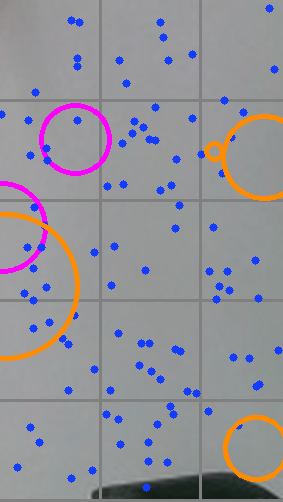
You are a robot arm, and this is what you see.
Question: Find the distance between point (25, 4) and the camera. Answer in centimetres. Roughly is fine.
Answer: About 36 cm

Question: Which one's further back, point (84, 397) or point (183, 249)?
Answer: Point (84, 397)

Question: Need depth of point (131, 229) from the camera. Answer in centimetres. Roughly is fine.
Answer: About 29 cm

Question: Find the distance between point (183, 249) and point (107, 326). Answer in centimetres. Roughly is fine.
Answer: About 7 cm

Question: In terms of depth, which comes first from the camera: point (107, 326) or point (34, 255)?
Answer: Point (107, 326)

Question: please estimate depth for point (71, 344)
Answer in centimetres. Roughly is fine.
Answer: About 33 cm

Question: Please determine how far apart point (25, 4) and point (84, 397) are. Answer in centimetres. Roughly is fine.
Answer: About 22 cm

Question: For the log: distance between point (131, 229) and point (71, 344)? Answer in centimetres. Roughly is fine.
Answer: About 8 cm

